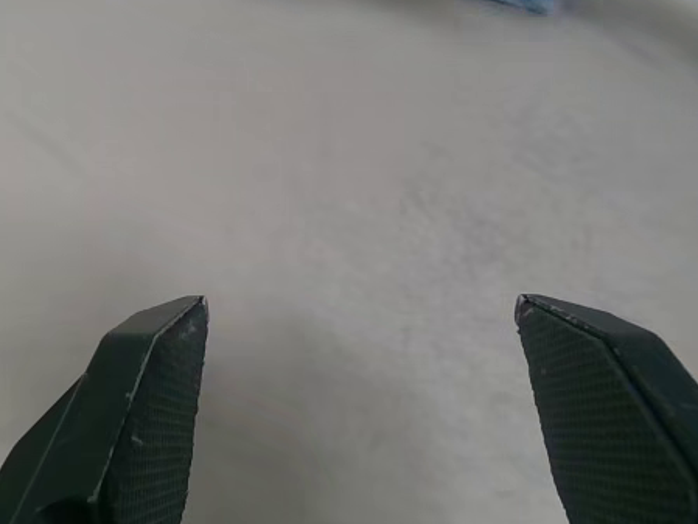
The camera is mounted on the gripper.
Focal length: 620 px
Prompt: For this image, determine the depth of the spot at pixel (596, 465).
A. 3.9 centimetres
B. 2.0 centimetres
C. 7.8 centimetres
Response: C. 7.8 centimetres

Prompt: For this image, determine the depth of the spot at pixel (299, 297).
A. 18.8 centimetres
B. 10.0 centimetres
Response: A. 18.8 centimetres

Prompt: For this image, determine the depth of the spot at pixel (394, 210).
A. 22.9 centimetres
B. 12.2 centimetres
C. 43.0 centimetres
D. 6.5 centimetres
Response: A. 22.9 centimetres

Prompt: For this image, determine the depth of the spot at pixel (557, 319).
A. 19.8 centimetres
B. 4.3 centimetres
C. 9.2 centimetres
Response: C. 9.2 centimetres

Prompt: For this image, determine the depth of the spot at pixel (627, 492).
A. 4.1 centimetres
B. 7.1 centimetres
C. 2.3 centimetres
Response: B. 7.1 centimetres

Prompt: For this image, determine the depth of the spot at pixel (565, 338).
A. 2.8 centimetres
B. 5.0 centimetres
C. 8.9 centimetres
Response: C. 8.9 centimetres

